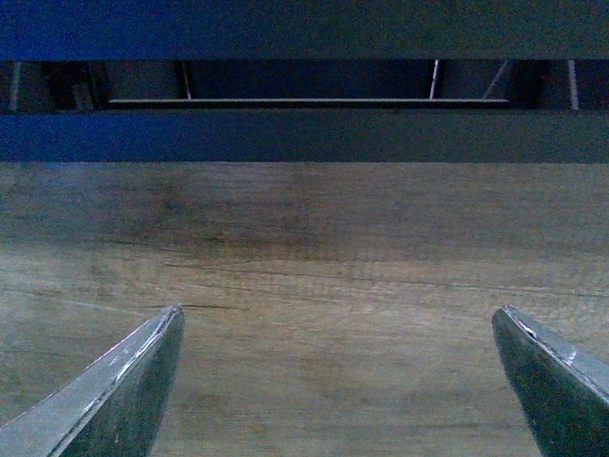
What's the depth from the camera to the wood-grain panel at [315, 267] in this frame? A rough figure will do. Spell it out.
twenty-eight centimetres
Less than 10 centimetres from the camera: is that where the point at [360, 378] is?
nope
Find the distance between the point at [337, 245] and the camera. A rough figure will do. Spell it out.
twenty-seven centimetres
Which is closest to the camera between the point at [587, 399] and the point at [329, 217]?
the point at [587, 399]
